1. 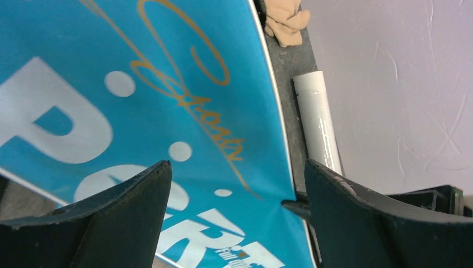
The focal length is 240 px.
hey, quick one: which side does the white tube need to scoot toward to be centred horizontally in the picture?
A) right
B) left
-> B)
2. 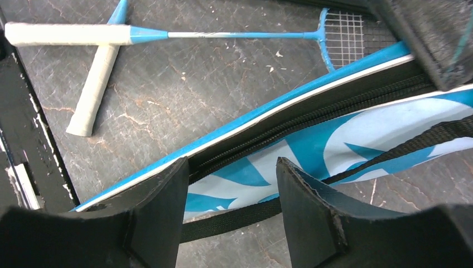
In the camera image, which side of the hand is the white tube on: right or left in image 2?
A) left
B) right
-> A)
